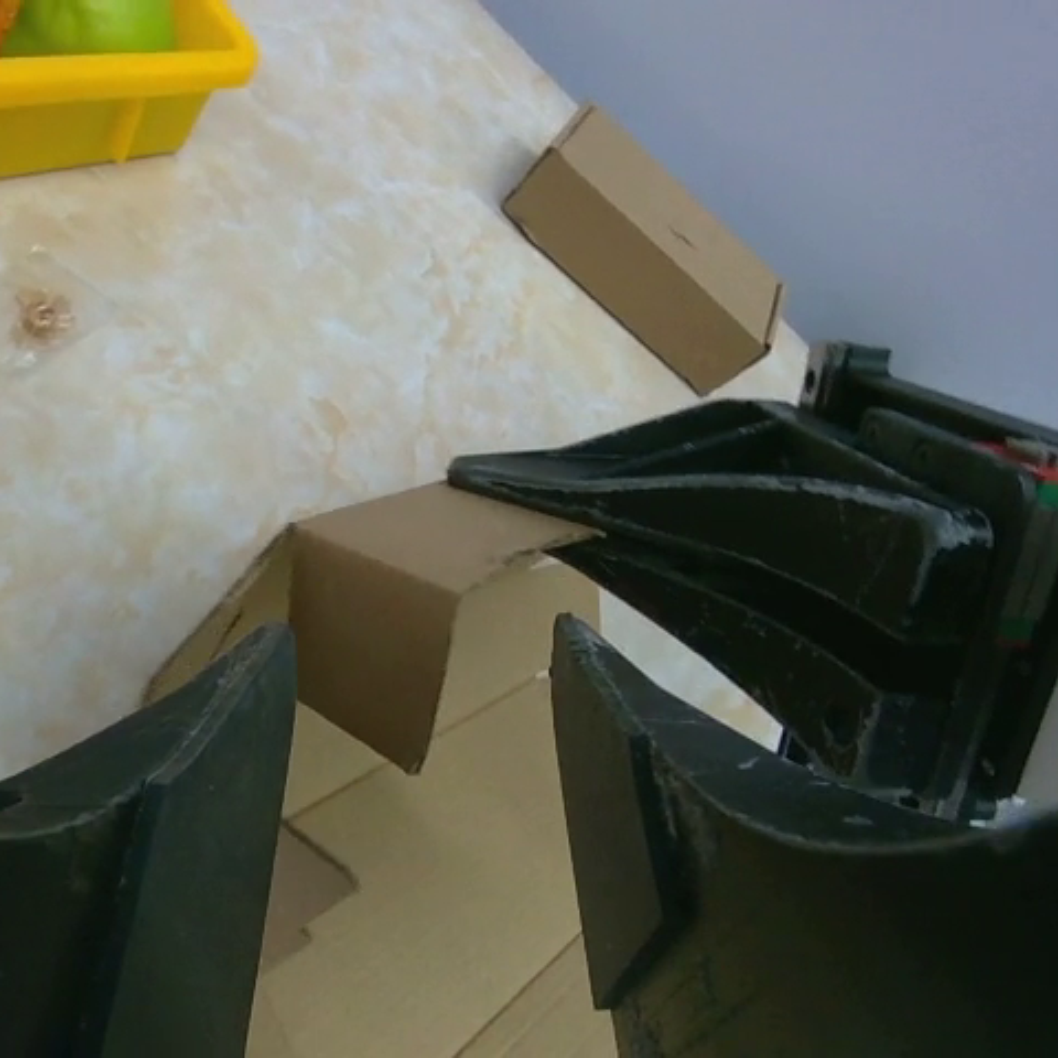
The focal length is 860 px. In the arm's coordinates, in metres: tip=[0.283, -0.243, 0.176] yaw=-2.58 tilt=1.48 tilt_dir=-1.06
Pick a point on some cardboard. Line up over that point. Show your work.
Cardboard: pixel (596, 203)
Spot straight below the gripper: (331, 713)
Gap right in the picture ≈ 0.176 m
Gap up in the picture ≈ 0.379 m
Picture right, in the arm's axes = (cos(yaw), sin(yaw)) = (cos(-2.58), sin(-2.58)) = (-0.846, -0.533)
Picture up, in the arm's axes = (-sin(yaw), cos(yaw)) = (0.533, -0.846)
Move = gap right × picture right + gap up × picture up = 0.176 × (-0.846, -0.533) + 0.379 × (0.533, -0.846) = (0.053, -0.414) m
New position = tip + move = (0.283, -0.243) + (0.053, -0.414) = (0.336, -0.657) m
Length of the move = √(0.053² + (-0.414)²) = 0.417 m
Lined up before moving (within 0.02 m)? 0.417 ≥ 0.02, so no
